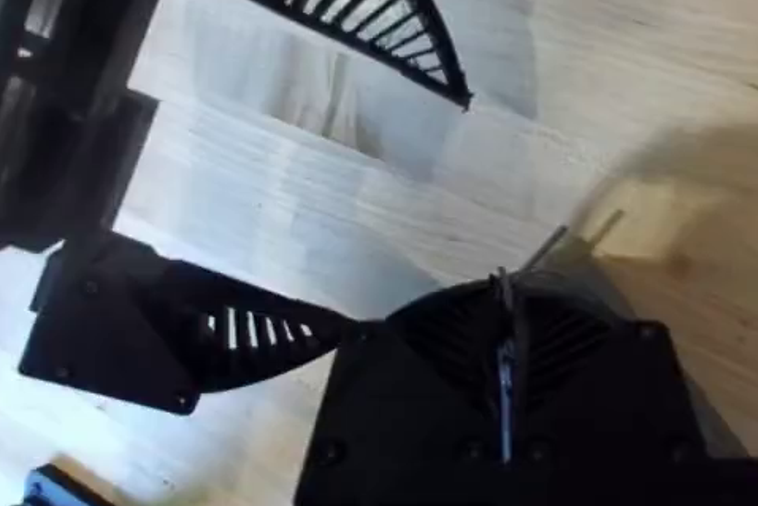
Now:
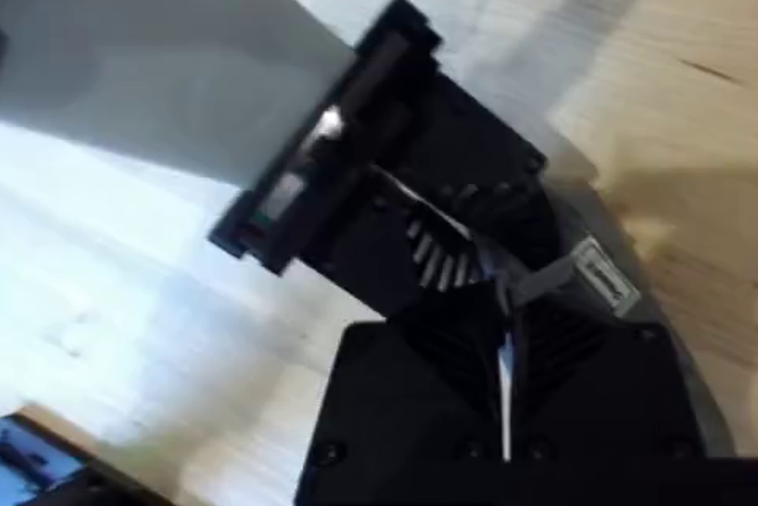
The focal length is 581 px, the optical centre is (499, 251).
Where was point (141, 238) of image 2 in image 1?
hidden
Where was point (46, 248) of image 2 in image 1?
hidden
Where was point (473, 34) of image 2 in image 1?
[498, 60]
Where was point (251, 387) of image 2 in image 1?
[276, 450]
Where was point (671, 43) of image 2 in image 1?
[738, 65]
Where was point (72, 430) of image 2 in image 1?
[103, 485]
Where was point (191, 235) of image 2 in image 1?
hidden
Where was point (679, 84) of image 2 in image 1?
[748, 114]
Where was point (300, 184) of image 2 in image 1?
moved
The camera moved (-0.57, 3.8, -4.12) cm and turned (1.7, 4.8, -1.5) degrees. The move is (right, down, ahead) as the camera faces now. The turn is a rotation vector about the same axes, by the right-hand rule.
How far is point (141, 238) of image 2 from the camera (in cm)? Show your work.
Match in image 1: hidden, so can't triangulate
Depth ~ 38.9 cm
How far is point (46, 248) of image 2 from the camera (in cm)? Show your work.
Match in image 1: hidden, so can't triangulate
Depth ~ 40.8 cm
